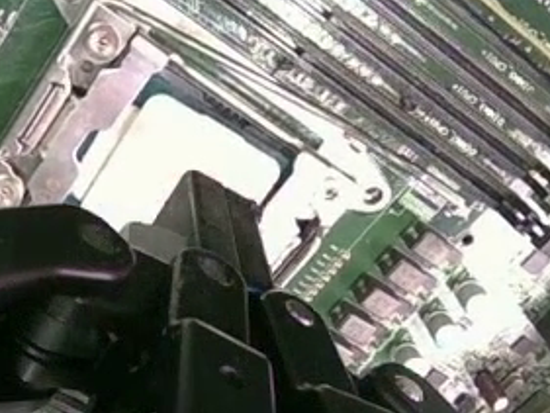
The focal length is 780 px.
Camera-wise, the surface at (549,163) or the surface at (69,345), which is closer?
The surface at (69,345).
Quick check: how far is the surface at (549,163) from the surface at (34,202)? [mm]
134 millimeters
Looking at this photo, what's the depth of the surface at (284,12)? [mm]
I'd estimate 189 millimeters.
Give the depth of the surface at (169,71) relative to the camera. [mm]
I'd estimate 188 millimeters.
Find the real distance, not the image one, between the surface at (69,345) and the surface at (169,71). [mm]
~96 millimeters
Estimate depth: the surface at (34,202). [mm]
Roughly 192 millimeters from the viewpoint.
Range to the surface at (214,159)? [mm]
I'd say 194 millimeters.
